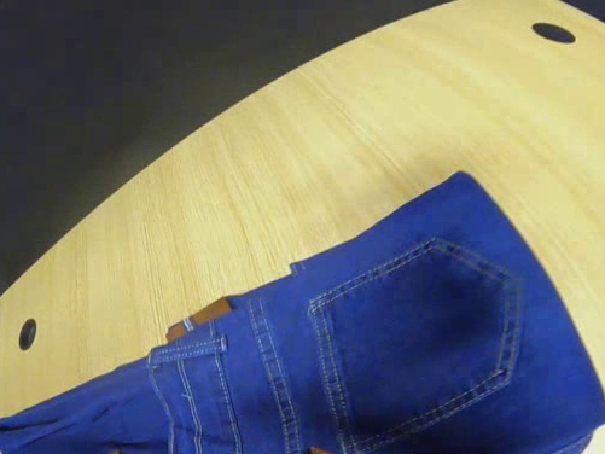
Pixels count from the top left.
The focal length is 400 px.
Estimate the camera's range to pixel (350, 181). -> Pixel (350, 181) sits about 13.3 in away.
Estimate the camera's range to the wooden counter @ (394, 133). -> The wooden counter @ (394, 133) sits about 13.7 in away.
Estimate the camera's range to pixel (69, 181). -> Pixel (69, 181) sits about 17.4 in away.
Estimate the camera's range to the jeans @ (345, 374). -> The jeans @ (345, 374) sits about 8.1 in away.
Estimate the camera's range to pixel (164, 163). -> Pixel (164, 163) sits about 19.0 in away.
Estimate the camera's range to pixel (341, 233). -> Pixel (341, 233) sits about 12.4 in away.
